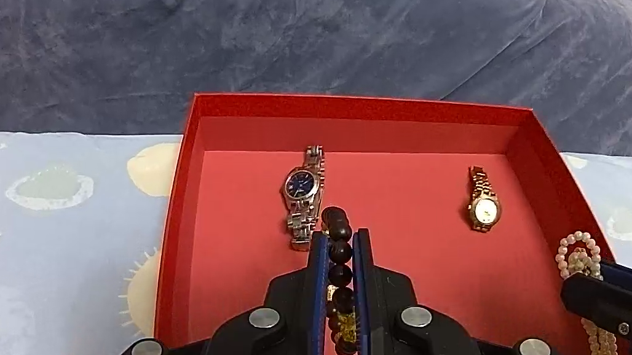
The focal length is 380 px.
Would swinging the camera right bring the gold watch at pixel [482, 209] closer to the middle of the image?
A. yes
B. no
A
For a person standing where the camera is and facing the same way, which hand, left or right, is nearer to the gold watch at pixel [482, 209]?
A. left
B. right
B
